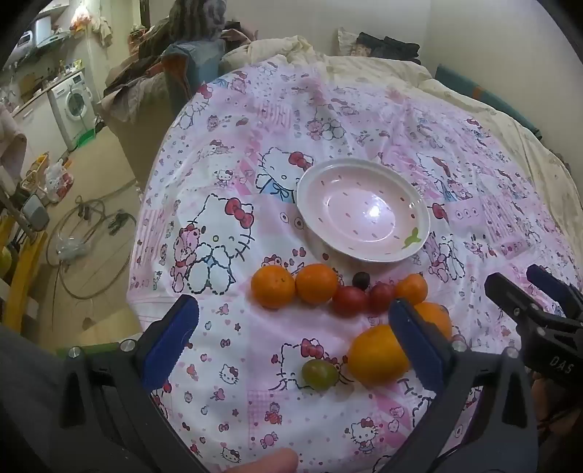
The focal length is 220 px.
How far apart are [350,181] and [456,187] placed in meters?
0.239

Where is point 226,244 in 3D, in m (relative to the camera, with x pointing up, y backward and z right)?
(-0.012, -0.247, -0.075)

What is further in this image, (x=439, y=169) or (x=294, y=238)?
(x=439, y=169)

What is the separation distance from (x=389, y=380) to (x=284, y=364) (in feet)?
0.320

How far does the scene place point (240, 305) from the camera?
0.203m

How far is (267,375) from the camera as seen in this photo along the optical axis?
0.563 ft

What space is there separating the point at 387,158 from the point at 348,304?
1.085ft

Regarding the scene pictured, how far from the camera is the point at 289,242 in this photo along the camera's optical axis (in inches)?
10.37

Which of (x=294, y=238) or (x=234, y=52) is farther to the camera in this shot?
(x=234, y=52)

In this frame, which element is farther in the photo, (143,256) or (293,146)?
(293,146)

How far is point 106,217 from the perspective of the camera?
87.8 centimetres

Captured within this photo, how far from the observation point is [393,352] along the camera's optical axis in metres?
0.157

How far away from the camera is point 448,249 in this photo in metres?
0.272

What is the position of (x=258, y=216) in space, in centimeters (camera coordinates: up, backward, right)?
(2.1, -27.8, -4.2)

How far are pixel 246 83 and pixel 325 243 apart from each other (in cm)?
46.6

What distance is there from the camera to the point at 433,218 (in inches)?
12.09

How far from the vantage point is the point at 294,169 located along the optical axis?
0.355 meters

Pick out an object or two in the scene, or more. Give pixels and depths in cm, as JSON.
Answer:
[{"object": "big orange", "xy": [377, 355], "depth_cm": 16.1}, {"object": "pink bowl", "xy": [415, 203], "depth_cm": 31.3}, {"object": "cartoon-cat sheet", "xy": [233, 153], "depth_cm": 34.2}]
